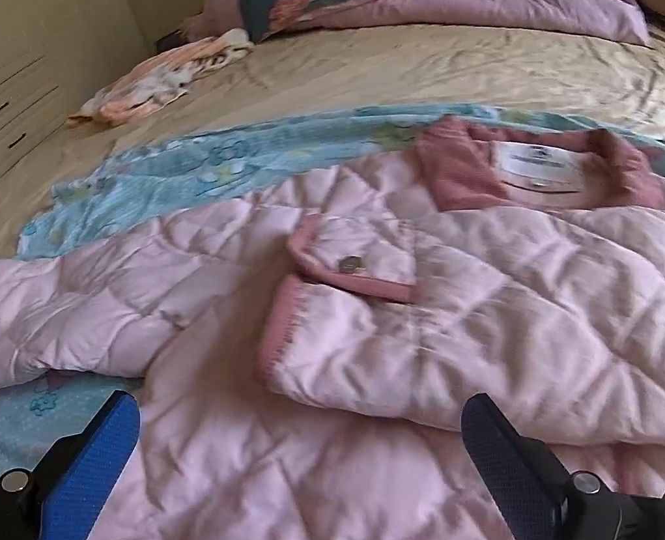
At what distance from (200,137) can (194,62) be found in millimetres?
539

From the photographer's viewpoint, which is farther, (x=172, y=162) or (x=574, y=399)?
(x=172, y=162)

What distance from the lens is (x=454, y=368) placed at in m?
0.172

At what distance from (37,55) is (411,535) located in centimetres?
242.9

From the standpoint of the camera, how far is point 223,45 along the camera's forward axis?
93.9cm

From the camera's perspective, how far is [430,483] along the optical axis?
163 millimetres

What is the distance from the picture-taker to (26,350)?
244 millimetres

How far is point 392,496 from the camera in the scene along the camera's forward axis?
0.160 meters

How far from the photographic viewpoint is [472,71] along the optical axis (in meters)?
0.601

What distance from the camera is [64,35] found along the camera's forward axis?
62.87 inches

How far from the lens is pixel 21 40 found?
1341 mm

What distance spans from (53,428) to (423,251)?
0.968 ft

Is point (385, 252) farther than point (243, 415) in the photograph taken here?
Yes

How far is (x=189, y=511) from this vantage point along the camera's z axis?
0.165m

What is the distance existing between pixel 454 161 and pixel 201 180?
0.915ft

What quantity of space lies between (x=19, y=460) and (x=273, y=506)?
8.49 inches

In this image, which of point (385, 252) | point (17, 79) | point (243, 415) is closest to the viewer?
point (243, 415)

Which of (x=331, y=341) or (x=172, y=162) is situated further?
(x=172, y=162)

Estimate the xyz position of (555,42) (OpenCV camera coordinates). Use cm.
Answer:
(53.4, -53.5, 72.2)

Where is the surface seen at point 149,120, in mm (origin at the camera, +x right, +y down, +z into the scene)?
(-377, -319, 734)

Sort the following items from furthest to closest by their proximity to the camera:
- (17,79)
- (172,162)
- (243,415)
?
(17,79) → (172,162) → (243,415)

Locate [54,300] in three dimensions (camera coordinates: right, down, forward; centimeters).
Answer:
(-24.8, 2.5, 29.5)

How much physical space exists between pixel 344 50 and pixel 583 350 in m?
0.842
